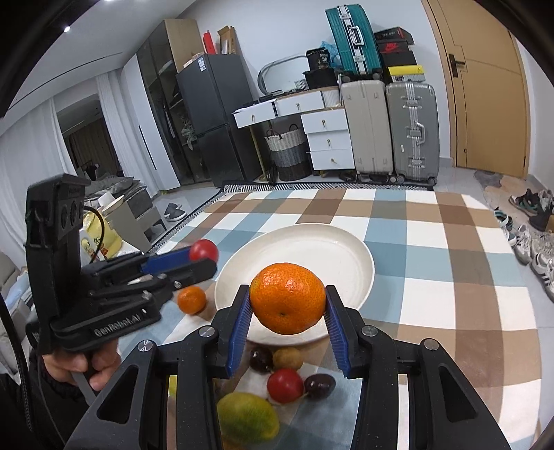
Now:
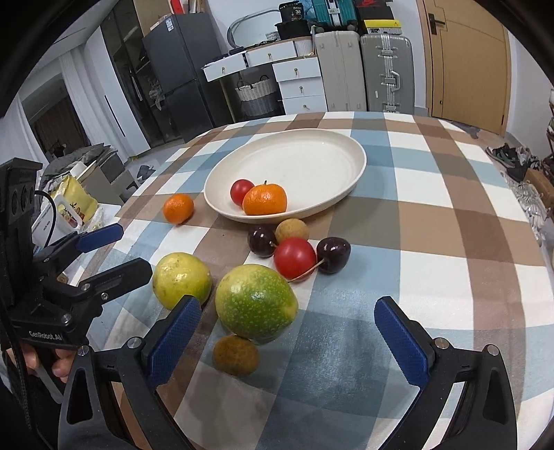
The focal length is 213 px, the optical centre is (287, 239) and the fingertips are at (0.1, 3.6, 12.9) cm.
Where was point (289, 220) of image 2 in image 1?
[286, 350]
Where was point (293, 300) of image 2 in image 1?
[273, 428]
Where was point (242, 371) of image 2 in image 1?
out of view
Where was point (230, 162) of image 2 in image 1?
[245, 255]
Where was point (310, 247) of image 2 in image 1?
[299, 380]
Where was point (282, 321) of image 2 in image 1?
[263, 440]
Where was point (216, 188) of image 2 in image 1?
[228, 285]
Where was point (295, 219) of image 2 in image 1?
[291, 348]
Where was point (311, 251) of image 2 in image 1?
[299, 383]
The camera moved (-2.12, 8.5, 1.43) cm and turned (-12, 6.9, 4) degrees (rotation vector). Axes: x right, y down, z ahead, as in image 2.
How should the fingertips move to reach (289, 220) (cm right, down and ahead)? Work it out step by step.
In image 1: (286, 350)
Lens distortion: too large to triangulate
Estimated depth: about 19.2 cm
Right of the camera = (x - centre x) * depth / focal length = (289 - 287) * 19.2 / 213 = 0.2 cm
Down from the camera = (y - centre y) * depth / focal length = (220 - 239) * 19.2 / 213 = -1.7 cm
From the fingertips = (right, down, depth) - fingertips = (0.2, -1.7, 19.2) - (0.1, 3.6, 12.9) = (0.1, -5.3, 6.3) cm
Is that point where the fingertips would close? no
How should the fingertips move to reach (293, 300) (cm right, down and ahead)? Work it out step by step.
In image 1: (273, 428)
Lens distortion: too large to triangulate
Estimated depth: about 13.4 cm
Right of the camera: about 0.4 cm
Down from the camera: about 4.0 cm
From the fingertips = (right, down, depth) - fingertips = (0.4, 4.0, 13.4) - (0.1, 3.6, 12.9) = (0.3, 0.4, 0.5) cm
Is that point where the fingertips would close? yes
